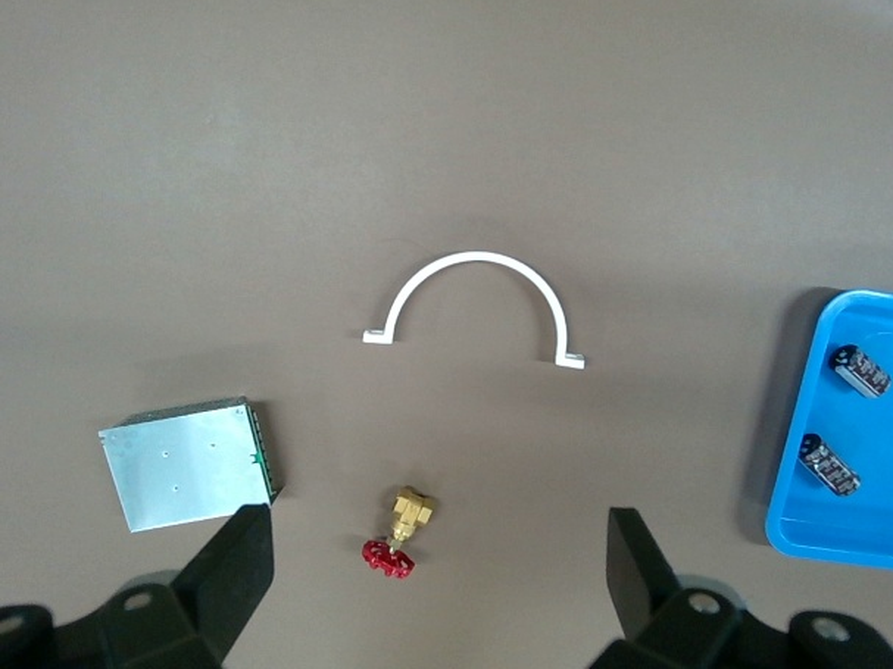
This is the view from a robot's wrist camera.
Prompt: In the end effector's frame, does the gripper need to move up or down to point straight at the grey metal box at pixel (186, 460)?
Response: For pointing at the grey metal box at pixel (186, 460), the required vertical shift in the gripper's own frame is down.

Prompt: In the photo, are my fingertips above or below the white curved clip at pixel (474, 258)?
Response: The fingertips appear below the white curved clip at pixel (474, 258) in the photo.

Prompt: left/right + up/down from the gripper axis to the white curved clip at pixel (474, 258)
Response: In the gripper's own frame, pointing the fingers straight at the white curved clip at pixel (474, 258) calls for a shift of 0.9 centimetres to the right and 8.9 centimetres up.

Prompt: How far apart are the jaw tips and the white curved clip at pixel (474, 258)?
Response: About 34.9 centimetres from the white curved clip at pixel (474, 258).

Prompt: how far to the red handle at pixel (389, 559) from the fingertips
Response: Distance is 40.2 centimetres.

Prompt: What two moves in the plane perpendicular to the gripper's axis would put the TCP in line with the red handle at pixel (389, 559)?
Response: The in-plane displacement from the gripper axis to the red handle at pixel (389, 559) amounts to 7.0 centimetres to the left and 18.9 centimetres down.

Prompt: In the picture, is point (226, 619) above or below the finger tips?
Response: In the picture, point (226, 619) is below the finger tips.

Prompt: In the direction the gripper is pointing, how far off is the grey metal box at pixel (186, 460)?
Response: 32.6 centimetres or so.

